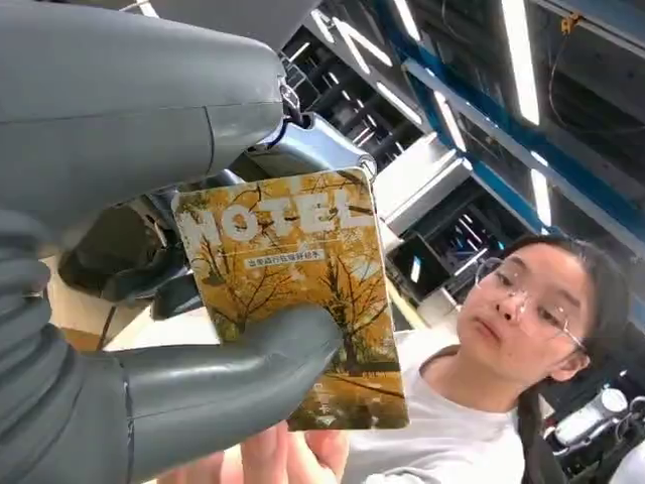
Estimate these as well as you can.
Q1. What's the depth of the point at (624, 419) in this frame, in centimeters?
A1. approximately 133.6 cm

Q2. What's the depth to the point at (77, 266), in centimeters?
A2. approximately 46.0 cm

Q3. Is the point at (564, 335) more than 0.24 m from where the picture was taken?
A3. yes

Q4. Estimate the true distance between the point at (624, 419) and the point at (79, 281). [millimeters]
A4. approximately 1604 mm

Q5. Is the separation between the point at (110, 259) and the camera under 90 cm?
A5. yes

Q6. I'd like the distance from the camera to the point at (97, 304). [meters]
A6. approximately 0.469 m

